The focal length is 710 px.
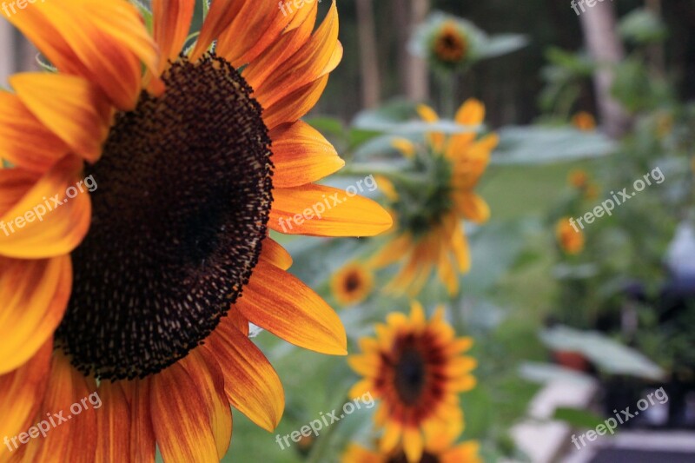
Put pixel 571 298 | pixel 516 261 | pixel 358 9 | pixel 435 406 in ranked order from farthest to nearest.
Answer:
pixel 358 9, pixel 571 298, pixel 516 261, pixel 435 406

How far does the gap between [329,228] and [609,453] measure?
1117 mm

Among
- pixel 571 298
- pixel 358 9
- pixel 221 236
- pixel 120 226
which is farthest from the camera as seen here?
pixel 358 9

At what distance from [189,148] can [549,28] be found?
14.8 feet

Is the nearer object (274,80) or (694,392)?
(274,80)

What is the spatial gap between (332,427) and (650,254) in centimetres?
126

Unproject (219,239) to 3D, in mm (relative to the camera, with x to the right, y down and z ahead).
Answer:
(-46, 3, 253)

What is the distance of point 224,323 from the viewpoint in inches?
9.8

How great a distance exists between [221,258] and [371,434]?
1.55 ft

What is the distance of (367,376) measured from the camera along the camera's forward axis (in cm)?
61

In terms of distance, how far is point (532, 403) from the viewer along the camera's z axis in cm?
123

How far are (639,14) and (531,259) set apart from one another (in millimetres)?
967

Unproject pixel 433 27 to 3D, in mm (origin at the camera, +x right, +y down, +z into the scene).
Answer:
(93, -220, 765)

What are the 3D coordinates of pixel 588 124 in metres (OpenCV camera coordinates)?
(0.70, -0.31, 2.05)

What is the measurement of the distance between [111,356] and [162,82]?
9 cm

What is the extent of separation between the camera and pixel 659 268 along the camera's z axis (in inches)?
59.0

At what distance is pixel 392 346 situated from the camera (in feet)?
2.17

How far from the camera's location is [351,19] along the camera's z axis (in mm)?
3008

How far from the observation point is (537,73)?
16.3 feet

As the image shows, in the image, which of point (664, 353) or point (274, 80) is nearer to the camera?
point (274, 80)

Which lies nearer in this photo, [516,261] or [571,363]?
[516,261]

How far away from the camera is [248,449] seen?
0.89 m

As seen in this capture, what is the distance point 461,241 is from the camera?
1.92 ft
